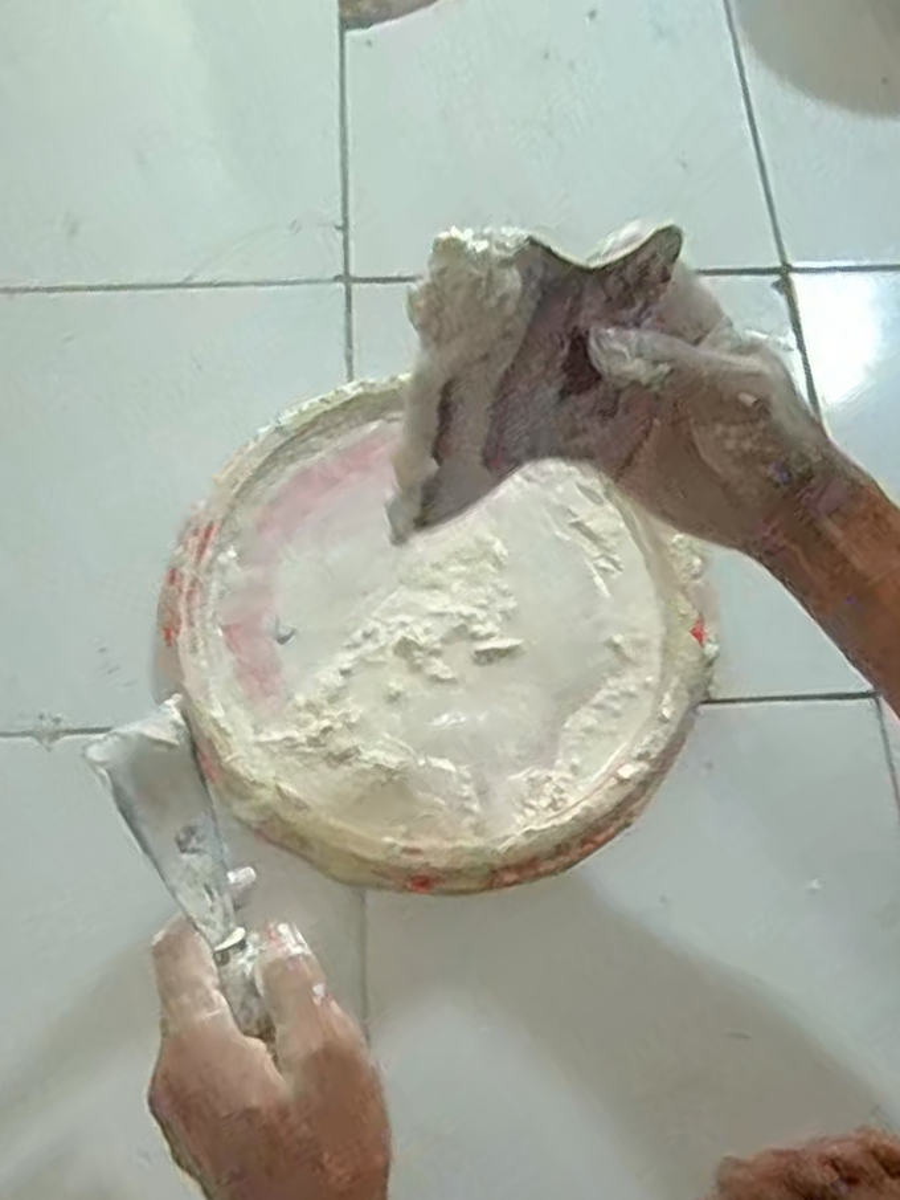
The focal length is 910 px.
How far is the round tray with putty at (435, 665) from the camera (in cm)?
53.2
